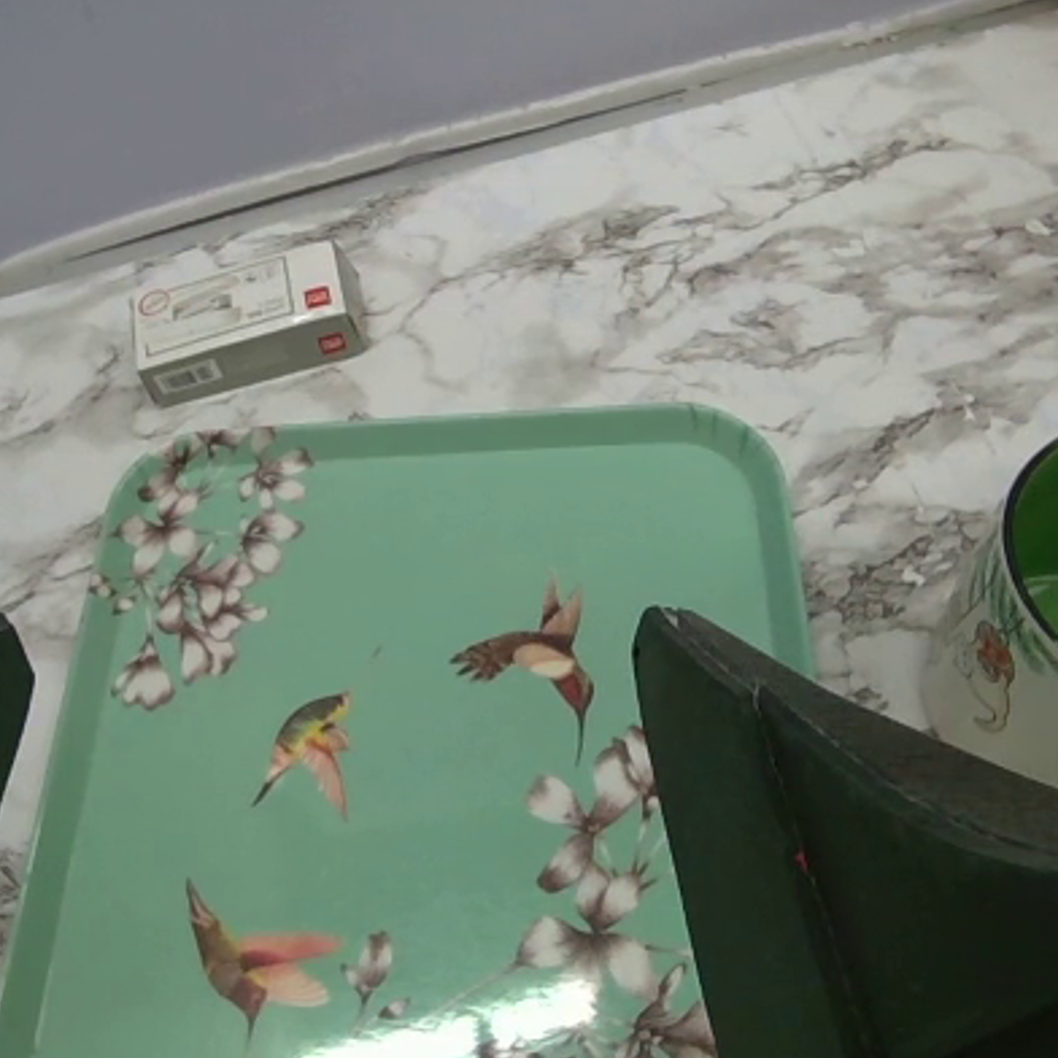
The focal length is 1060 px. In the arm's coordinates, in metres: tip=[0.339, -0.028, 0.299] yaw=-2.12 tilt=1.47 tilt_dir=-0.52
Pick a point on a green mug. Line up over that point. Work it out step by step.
Green mug: pixel (1037, 624)
Where the gripper would land: (511, 981)
Error right in the picture ≈ 0.163 m
Error up in the picture ≈ 0.068 m
Picture right, in the arm's axes = (cos(yaw), sin(yaw)) = (cos(-2.12), sin(-2.12)) = (-0.522, -0.853)
Picture up, in the arm's axes = (-sin(yaw), cos(yaw)) = (0.853, -0.522)
Move = error right × picture right + error up × picture up = 0.163 × (-0.522, -0.853) + 0.068 × (0.853, -0.522) = (-0.027, -0.175) m
Goal = tip + move = (0.339, -0.028) + (-0.027, -0.175) = (0.312, -0.203) m
Length of the move = √((-0.027)² + (-0.175)²) = 0.177 m
Lined up already (within 0.02 m)? 0.177 ≥ 0.02, so no
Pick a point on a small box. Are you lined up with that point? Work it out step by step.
Small box: pixel (282, 314)
Where the gripper would land: (511, 981)
Error right in the picture ≈ -0.087 m
Error up in the picture ≈ 0.302 m
Picture right, in the arm's axes = (cos(yaw), sin(yaw)) = (cos(-2.12), sin(-2.12)) = (-0.522, -0.853)
Picture up, in the arm's axes = (-sin(yaw), cos(yaw)) = (0.853, -0.522)
Move = error right × picture right + error up × picture up = -0.087 × (-0.522, -0.853) + 0.302 × (0.853, -0.522) = (0.303, -0.083) m
Goal = tip + move = (0.339, -0.028) + (0.303, -0.083) = (0.642, -0.111) m
Length of the move = √(0.303² + (-0.083)²) = 0.314 m
Lined up (within 0.02 m)? 0.314 ≥ 0.02, so no
